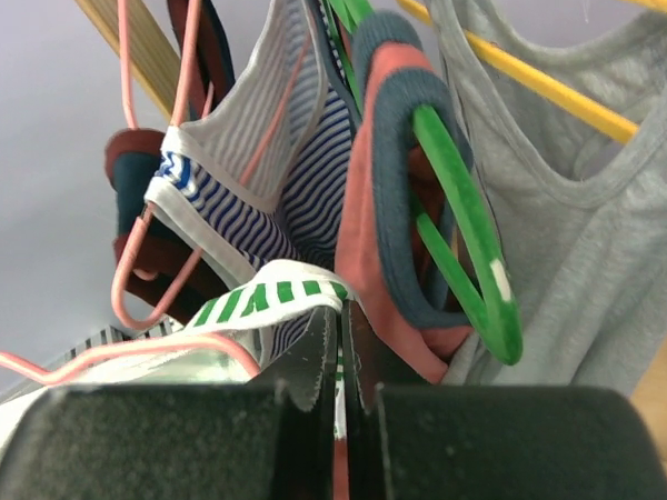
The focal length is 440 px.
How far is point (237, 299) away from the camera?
0.541 ft

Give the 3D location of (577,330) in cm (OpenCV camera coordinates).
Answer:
(15.3, 5.1, 26.7)

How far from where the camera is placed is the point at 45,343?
718 mm

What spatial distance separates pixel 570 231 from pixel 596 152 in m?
0.048

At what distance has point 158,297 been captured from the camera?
0.218 meters

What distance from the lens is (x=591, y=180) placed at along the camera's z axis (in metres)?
0.224

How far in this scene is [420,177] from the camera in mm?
152

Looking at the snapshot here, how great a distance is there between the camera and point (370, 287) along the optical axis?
0.723 feet

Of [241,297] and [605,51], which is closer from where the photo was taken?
[241,297]

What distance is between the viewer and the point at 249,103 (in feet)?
0.940

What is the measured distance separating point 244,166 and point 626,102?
209 mm

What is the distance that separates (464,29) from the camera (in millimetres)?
283

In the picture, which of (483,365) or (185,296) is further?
(483,365)

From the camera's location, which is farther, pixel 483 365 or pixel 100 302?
pixel 100 302

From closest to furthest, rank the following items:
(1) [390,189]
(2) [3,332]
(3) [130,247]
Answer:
(1) [390,189] < (3) [130,247] < (2) [3,332]

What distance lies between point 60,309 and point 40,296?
4.1cm

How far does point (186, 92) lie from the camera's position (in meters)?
0.211

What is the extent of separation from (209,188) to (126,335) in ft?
2.139

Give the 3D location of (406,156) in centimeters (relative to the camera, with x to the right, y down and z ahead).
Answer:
(2.3, -2.9, 13.6)

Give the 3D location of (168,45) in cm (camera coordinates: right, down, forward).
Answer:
(-16.3, -20.3, 43.2)

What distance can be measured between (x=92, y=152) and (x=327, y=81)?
1.162ft

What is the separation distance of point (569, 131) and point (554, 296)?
10.4cm

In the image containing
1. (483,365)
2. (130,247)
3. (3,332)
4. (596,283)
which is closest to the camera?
(130,247)
